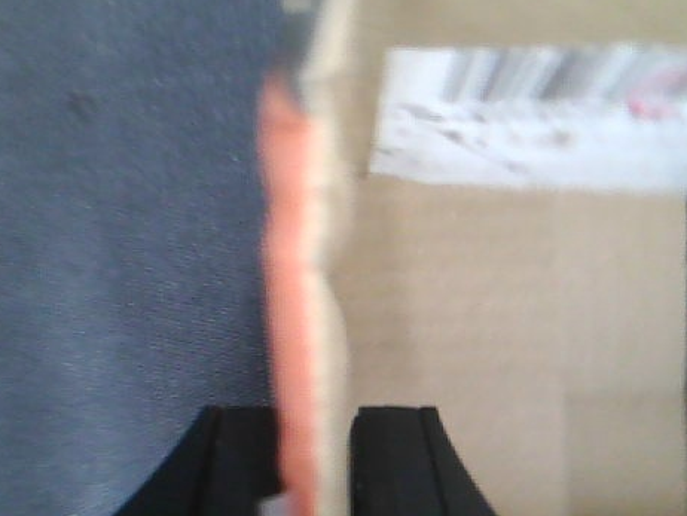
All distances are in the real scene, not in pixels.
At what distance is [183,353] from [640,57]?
15.8 centimetres

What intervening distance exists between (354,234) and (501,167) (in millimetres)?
44

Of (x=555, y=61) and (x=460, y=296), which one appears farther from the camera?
(x=460, y=296)

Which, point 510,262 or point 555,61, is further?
point 510,262

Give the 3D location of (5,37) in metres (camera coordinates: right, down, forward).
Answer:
(-0.105, -0.069, 0.225)

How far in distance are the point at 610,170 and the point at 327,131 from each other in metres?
0.093

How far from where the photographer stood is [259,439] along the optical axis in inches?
3.69

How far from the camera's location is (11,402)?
0.230m

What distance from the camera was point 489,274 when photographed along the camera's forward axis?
0.205 m

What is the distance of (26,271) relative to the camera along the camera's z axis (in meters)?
0.228

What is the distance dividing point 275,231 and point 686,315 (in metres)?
0.120

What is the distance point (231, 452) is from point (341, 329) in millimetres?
106

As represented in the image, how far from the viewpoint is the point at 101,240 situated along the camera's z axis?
0.224 metres

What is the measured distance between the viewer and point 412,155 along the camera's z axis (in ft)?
0.522

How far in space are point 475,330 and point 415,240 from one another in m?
0.034

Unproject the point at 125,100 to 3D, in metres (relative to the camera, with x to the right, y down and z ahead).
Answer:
(-0.065, -0.047, 0.217)

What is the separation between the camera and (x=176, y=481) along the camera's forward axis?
8.4cm

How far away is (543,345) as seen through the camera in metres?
0.218

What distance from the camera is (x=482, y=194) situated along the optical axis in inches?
7.66

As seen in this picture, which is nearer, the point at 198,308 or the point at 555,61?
the point at 555,61

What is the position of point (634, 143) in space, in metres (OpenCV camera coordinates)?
(0.055, -0.022, 0.142)
